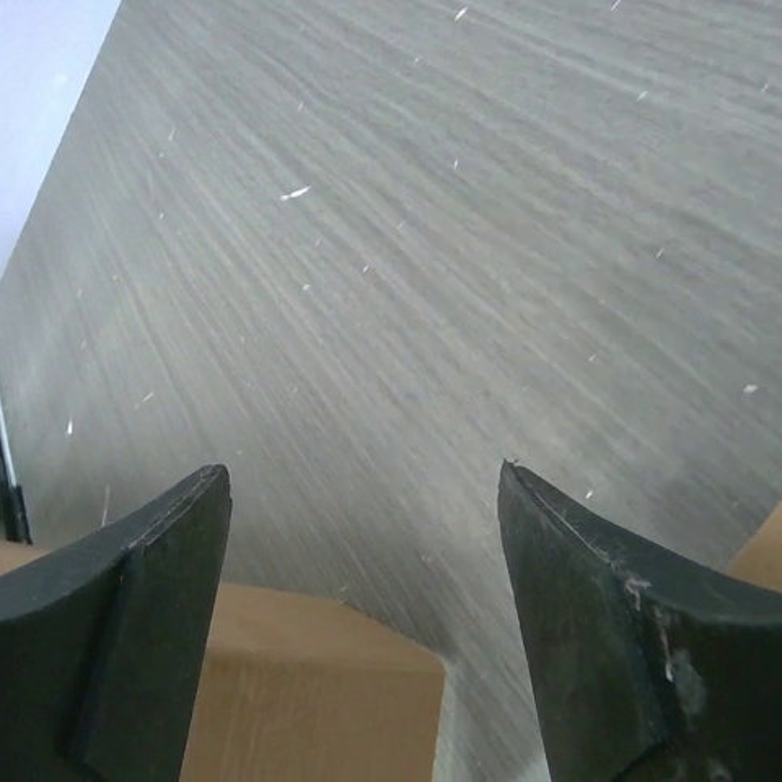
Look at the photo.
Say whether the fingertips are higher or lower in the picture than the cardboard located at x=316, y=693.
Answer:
higher
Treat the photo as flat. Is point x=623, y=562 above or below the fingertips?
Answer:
below
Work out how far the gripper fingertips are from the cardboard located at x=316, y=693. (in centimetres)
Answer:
8.6
